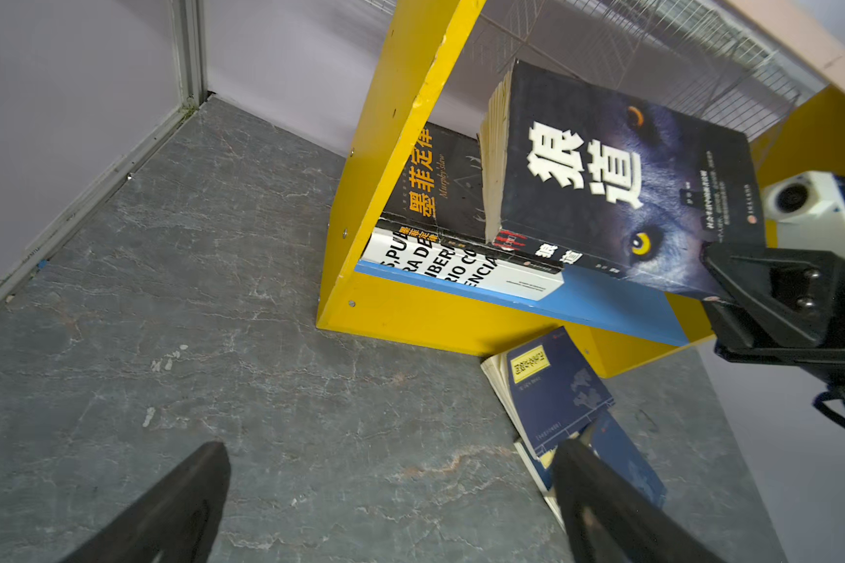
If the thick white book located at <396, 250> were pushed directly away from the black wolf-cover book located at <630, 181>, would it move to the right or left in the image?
left

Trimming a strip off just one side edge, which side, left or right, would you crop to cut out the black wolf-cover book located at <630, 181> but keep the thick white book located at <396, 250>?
right

